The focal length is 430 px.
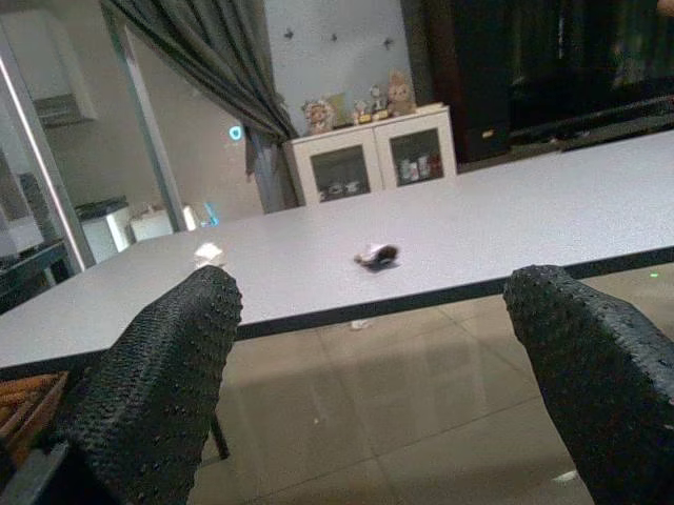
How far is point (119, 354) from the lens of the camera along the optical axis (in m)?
0.066

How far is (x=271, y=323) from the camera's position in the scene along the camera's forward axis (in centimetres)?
43.8

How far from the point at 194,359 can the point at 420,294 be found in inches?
14.32

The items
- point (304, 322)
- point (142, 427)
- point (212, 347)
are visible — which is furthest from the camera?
point (304, 322)

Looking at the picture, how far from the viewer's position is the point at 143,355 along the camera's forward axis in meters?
0.066

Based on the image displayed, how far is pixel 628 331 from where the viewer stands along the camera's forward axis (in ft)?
0.216

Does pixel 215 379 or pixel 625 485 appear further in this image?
pixel 215 379

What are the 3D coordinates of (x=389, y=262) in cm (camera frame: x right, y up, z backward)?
(6.0, -1.1, -52.5)

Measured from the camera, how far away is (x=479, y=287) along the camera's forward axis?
1.375 feet

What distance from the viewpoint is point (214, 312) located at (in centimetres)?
8.5

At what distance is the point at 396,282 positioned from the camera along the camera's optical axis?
1.516 feet

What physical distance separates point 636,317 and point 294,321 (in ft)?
1.266

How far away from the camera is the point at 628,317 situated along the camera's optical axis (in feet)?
0.229

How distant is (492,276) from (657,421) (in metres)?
0.375

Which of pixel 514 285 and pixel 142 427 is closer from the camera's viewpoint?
pixel 142 427

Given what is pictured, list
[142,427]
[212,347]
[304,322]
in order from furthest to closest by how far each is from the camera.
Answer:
[304,322], [212,347], [142,427]

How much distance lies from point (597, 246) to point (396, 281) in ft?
0.698

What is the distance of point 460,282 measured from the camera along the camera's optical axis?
42.5cm

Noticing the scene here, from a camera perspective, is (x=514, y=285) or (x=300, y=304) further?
(x=300, y=304)

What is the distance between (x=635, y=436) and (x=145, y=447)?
6.9cm

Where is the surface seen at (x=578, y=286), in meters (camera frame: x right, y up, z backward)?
(0.046, -0.006, -0.082)

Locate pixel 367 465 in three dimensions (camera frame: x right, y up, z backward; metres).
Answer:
(0.068, -0.541, -1.090)
